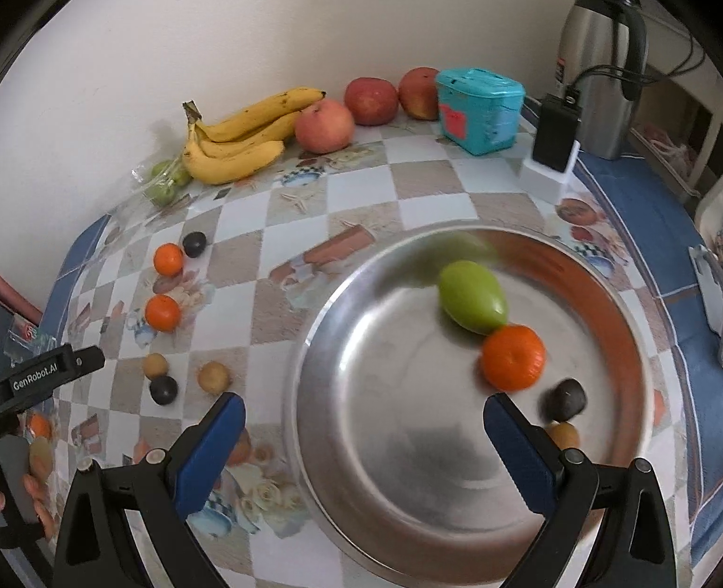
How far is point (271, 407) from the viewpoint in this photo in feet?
0.607

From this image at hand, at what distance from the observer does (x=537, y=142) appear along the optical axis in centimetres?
20.2

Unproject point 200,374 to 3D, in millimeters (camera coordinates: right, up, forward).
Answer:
(-122, -59, 188)

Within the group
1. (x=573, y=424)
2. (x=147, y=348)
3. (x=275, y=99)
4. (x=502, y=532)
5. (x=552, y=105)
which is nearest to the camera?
(x=502, y=532)

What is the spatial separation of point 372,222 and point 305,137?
0.153m

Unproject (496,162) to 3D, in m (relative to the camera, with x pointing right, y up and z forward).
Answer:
(0.148, 0.148, 0.270)

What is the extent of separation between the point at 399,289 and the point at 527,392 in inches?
4.48

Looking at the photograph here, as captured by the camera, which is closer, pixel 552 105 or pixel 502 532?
pixel 502 532

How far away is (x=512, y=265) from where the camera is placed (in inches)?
7.51

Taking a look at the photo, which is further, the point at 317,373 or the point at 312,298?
the point at 312,298

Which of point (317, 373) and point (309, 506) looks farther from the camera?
point (317, 373)

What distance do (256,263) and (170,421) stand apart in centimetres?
16.6

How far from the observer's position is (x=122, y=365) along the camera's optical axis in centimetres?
23.4

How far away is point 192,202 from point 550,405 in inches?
17.95

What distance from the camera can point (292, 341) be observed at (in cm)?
20.8

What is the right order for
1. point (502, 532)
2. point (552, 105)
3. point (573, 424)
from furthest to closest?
point (552, 105), point (573, 424), point (502, 532)

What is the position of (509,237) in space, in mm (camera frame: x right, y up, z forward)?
(105, 42, 183)

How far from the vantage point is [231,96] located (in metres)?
0.354

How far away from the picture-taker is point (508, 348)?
5.60 inches

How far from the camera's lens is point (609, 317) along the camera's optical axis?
14.4 centimetres

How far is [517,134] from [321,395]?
1.248ft

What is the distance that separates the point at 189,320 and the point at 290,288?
11.0cm

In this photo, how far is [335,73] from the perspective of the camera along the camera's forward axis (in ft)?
1.138
